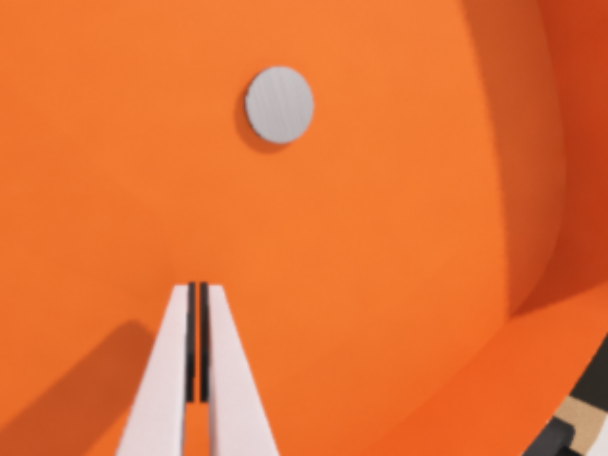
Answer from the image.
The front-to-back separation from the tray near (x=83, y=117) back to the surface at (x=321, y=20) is 0.025 m.
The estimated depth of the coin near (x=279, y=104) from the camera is 0.095 m.
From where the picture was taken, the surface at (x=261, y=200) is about 0.100 m away.
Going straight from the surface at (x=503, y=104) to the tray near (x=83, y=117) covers 0.147 m.
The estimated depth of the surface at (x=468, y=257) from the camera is 0.153 m.
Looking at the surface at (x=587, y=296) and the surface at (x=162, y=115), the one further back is the surface at (x=587, y=296).
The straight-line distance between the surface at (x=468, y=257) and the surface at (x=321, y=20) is 0.101 m.
